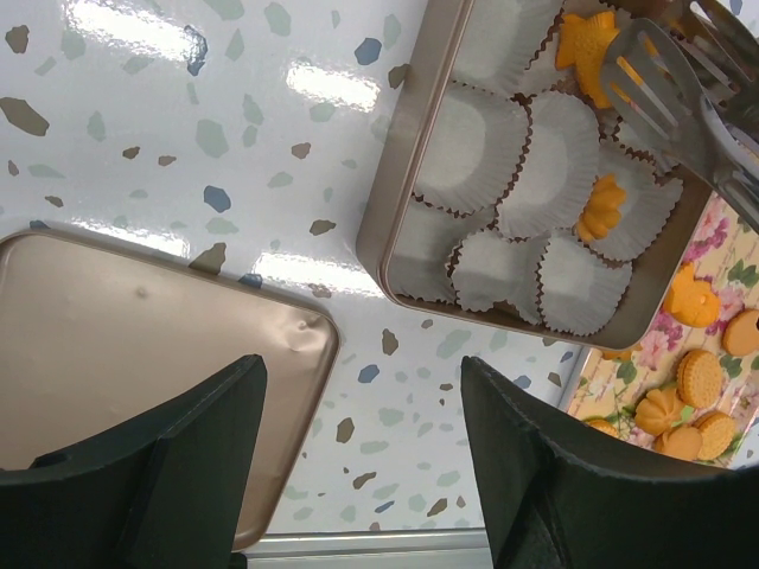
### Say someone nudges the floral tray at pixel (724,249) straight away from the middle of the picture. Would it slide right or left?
right

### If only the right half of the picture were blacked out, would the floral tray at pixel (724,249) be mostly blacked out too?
yes

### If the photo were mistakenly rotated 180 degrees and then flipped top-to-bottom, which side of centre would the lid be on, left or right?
right

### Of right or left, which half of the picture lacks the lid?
right

